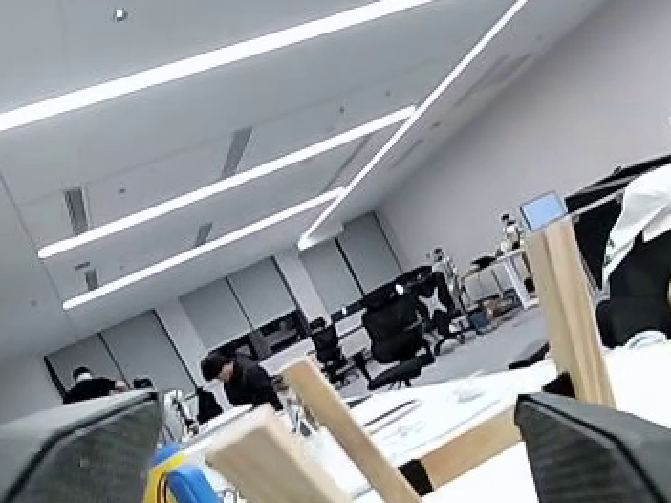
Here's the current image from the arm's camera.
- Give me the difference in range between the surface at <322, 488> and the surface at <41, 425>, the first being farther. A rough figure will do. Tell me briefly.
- Around 7 centimetres deeper.
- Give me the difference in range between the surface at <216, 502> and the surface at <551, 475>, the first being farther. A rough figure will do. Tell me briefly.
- Around 54 centimetres deeper.
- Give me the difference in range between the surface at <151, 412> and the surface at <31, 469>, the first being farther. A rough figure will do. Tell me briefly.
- Around 3 centimetres deeper.
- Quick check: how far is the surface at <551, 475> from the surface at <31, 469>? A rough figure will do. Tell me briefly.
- Straight line: 7 centimetres.
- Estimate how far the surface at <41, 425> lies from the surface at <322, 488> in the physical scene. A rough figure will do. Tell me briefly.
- Around 9 centimetres, point to point.
